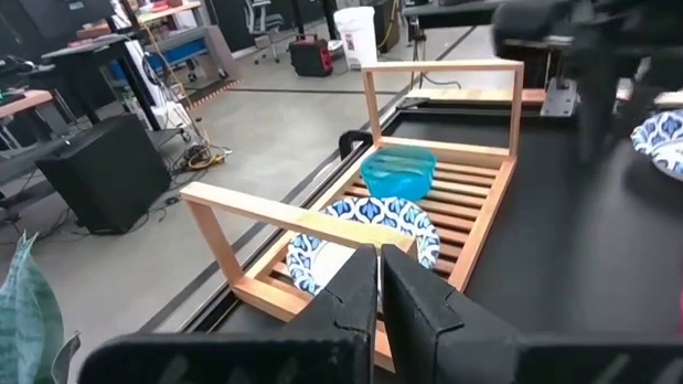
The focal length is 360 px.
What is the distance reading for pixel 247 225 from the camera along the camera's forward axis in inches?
83.12

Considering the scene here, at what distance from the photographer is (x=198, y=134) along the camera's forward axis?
10.855ft

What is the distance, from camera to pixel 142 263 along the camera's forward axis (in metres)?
1.99

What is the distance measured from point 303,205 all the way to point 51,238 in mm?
2642

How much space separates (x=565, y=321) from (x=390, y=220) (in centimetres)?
22.2

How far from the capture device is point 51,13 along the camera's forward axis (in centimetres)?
242.9

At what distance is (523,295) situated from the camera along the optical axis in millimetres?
380

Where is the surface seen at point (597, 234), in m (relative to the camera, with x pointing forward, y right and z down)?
(0.426, 0.311, 0.052)

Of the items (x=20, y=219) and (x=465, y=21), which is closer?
(x=465, y=21)

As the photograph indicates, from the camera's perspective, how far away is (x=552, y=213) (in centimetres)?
46.9

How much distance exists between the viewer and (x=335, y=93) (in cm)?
371.3

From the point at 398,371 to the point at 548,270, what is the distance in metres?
0.39

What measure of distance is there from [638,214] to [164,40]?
16.279 feet

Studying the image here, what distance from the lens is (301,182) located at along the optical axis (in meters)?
2.39

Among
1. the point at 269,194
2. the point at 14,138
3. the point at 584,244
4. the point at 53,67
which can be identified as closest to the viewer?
the point at 584,244

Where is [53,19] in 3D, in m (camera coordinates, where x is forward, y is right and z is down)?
(2.438, -1.959, -1.174)

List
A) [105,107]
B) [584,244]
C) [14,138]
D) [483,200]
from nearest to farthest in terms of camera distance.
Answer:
[584,244] → [483,200] → [14,138] → [105,107]

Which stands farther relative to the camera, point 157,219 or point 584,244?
point 157,219

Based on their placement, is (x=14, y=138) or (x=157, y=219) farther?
(x=14, y=138)

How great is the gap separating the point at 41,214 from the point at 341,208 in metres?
3.18

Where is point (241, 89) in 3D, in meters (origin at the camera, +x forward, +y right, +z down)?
(4.501, -1.261, -1.279)

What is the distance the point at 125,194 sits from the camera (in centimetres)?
230.5

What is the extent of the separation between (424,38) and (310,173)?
4.671ft
